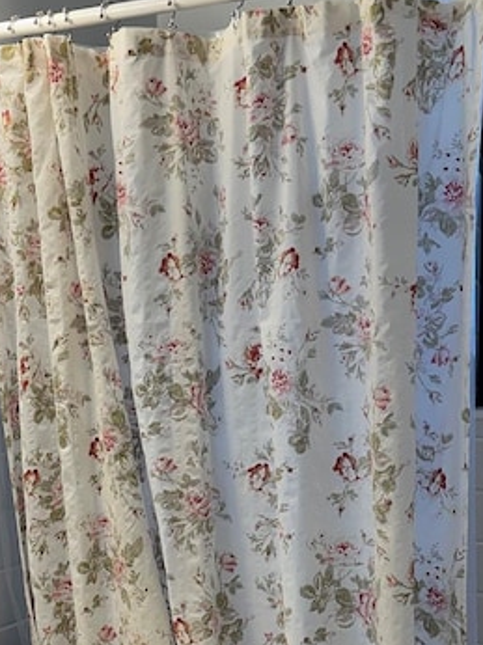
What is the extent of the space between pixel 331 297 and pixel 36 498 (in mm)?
605

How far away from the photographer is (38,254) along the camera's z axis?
1846mm

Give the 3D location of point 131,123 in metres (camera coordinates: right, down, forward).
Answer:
(-0.17, -0.30, 1.75)

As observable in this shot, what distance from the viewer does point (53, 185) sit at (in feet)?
5.94

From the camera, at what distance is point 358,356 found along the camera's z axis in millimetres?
1650

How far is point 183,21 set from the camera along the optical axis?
2.70 m

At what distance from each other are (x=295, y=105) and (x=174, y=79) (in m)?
0.20

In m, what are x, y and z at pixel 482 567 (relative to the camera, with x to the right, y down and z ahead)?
(0.54, 0.55, 2.48)

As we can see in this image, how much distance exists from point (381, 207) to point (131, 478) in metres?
0.58

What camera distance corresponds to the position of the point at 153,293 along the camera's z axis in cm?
174

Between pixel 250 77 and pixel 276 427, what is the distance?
0.51m

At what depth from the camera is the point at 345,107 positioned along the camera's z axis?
1.66 meters

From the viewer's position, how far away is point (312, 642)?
1.63 meters

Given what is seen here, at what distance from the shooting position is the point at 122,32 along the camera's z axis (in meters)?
1.77

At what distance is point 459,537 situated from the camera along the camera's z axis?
1.61 metres

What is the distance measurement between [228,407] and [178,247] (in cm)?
26

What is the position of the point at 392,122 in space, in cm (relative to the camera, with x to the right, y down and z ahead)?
(21, -27, 162)

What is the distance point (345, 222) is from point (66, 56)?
0.52m
